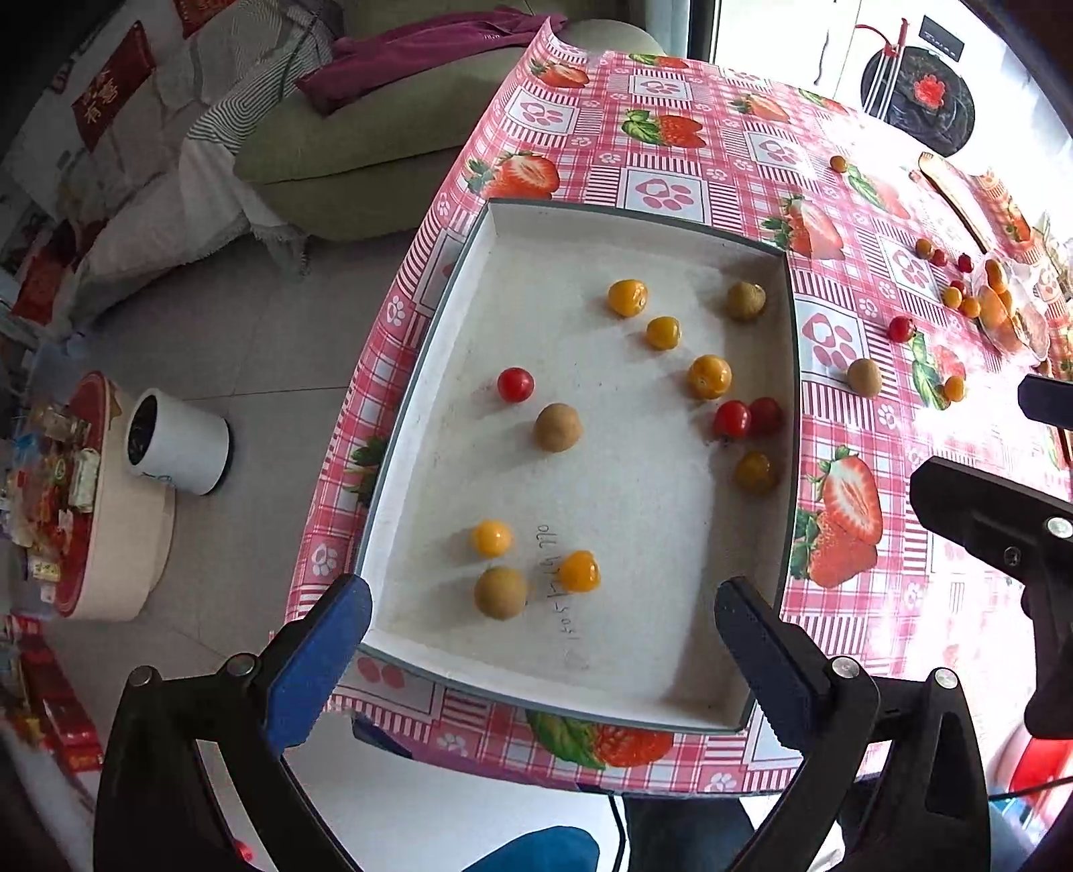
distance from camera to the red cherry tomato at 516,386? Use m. roughly 0.222 meters
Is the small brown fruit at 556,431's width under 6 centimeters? yes
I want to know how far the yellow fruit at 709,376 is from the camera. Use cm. roughly 21.1 centimeters
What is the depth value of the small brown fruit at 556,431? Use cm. roughly 21.2 centimeters
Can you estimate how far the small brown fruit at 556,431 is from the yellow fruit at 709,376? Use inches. roughly 3.5 inches
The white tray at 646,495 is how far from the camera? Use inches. roughly 8.5 inches
